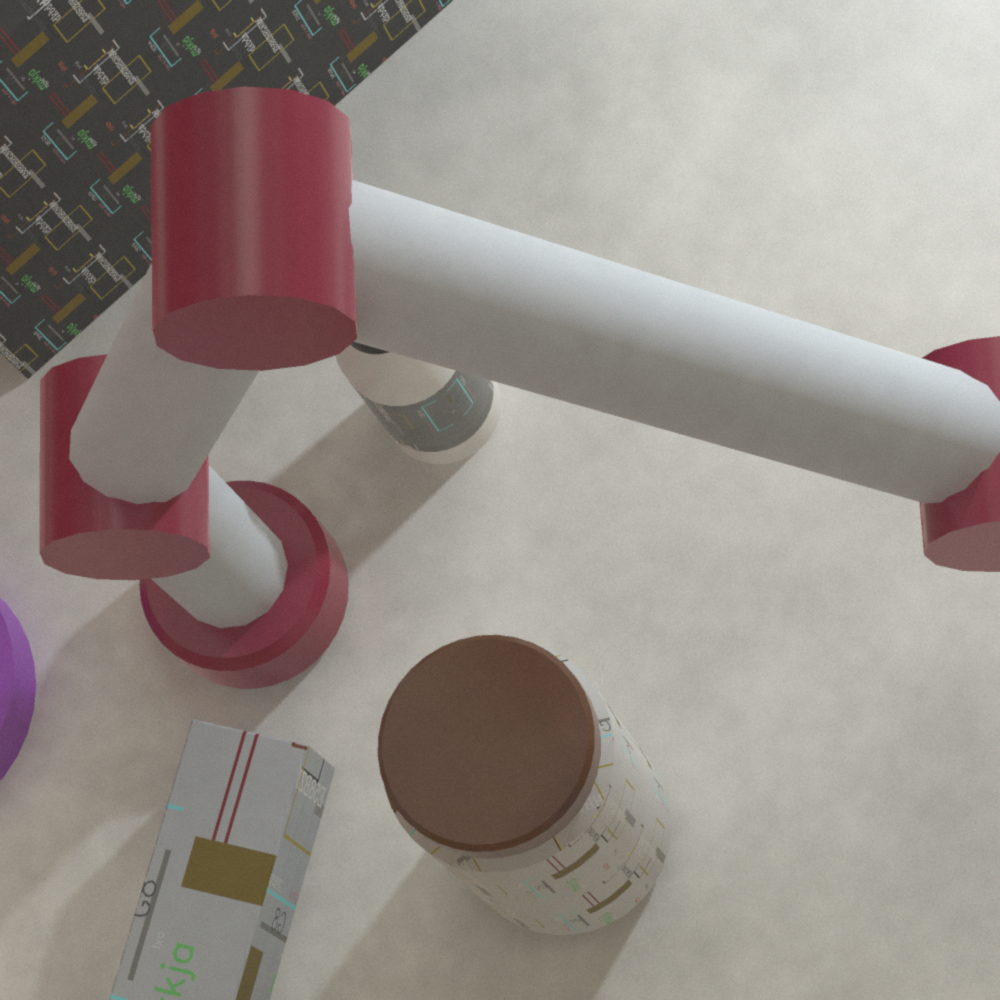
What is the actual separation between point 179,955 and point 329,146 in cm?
37.7

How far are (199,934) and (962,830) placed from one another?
275 mm

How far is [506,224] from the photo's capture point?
123.4cm

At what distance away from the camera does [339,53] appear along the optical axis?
1238 mm

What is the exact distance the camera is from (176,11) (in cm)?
114.1

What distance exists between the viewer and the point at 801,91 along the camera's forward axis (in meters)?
1.225

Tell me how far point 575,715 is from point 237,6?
31.6cm

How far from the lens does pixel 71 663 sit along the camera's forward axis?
121.7 cm

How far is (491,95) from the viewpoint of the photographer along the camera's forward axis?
125.3cm

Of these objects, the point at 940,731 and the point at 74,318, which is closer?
the point at 940,731

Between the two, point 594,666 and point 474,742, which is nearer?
point 474,742

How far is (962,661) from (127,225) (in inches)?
14.25

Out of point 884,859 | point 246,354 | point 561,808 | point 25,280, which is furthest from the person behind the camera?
point 25,280

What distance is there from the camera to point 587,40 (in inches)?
49.25

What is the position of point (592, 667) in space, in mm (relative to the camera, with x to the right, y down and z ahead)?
(34, 62, 1172)

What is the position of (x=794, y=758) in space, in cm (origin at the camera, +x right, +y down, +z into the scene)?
(10.7, 9.4, 114.5)

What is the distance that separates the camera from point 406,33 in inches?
49.69

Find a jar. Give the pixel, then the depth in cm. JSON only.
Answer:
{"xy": [524, 784], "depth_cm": 101.4}
